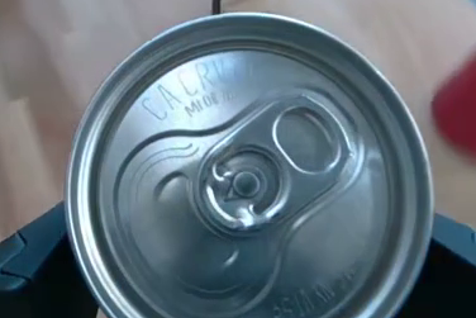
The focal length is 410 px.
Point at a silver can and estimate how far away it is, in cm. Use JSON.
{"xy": [250, 184], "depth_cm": 6.7}
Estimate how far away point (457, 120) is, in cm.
26.6
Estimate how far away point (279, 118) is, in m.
0.070
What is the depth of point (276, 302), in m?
0.065
